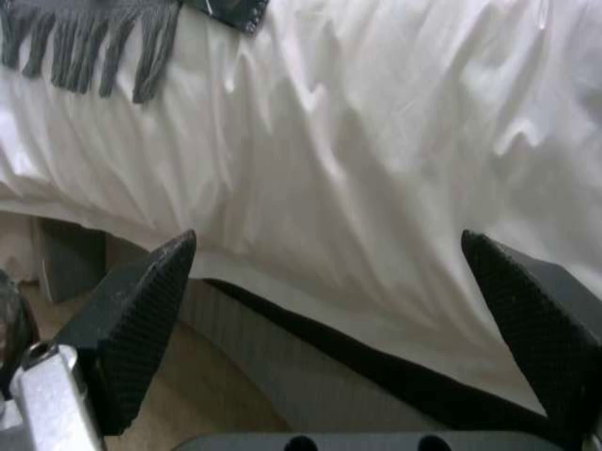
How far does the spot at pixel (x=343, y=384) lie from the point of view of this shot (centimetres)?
around 41.3 cm

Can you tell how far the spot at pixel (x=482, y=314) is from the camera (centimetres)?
around 25.5 cm

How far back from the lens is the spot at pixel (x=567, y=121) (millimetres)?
around 225 mm

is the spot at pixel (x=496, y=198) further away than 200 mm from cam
yes

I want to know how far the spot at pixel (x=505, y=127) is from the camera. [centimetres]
around 24.0 cm

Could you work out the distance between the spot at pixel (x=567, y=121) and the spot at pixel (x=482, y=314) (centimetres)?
around 12.6 cm

